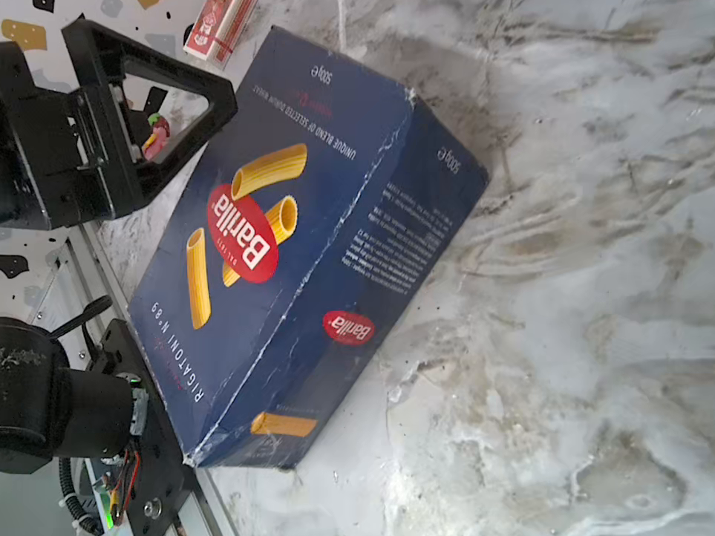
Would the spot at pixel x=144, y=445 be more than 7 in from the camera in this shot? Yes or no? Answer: yes
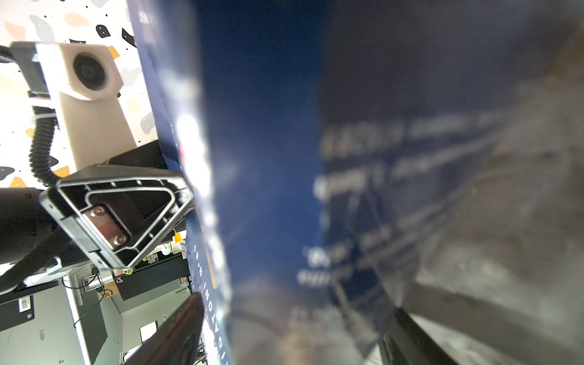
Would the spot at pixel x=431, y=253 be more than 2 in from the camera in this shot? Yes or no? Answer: yes
